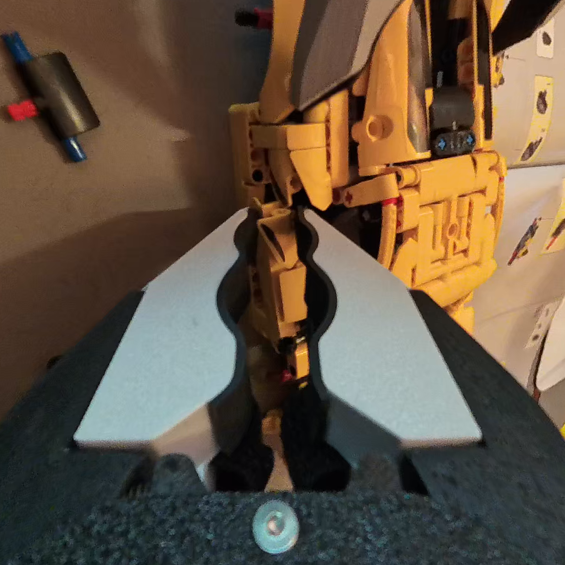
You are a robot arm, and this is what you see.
Estimate how far from the lens the spot at pixel (248,75) is. I need it in m.
roughly 0.158 meters
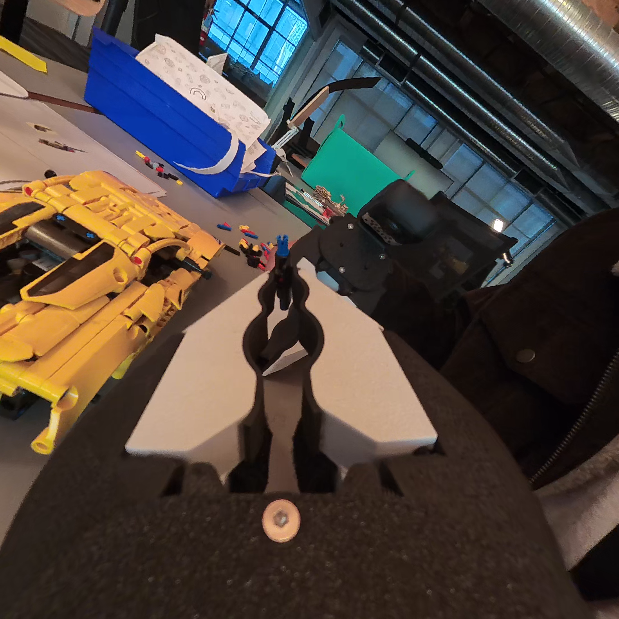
Estimate how far from the lens the spot at pixel (536,327) is. I need it in m.
roughly 0.278 meters
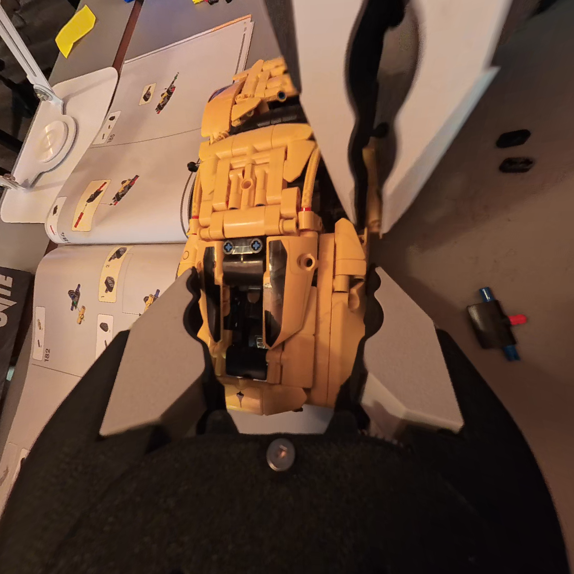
Estimate how far from the lens the spot at pixel (284,223) is. I need it in m.
roughly 0.116 meters
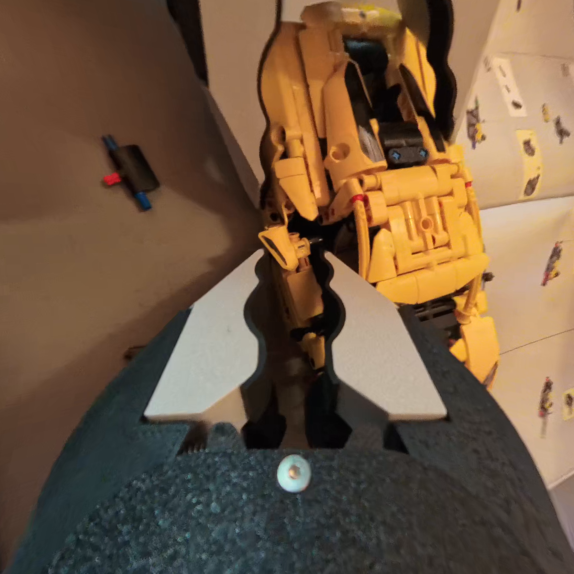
Estimate how far from the lens the spot at pixel (330,46) is. I need it in m.
roughly 0.127 meters
